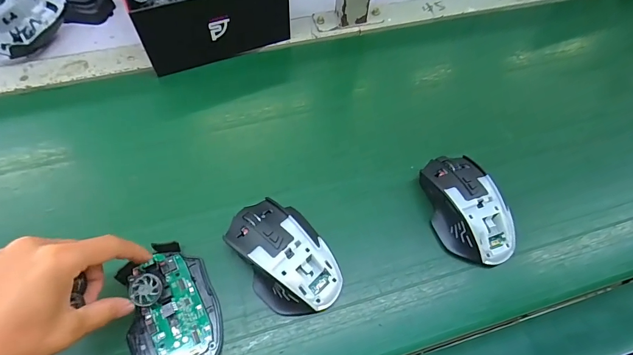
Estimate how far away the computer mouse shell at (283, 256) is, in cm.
32.9
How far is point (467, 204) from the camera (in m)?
0.339
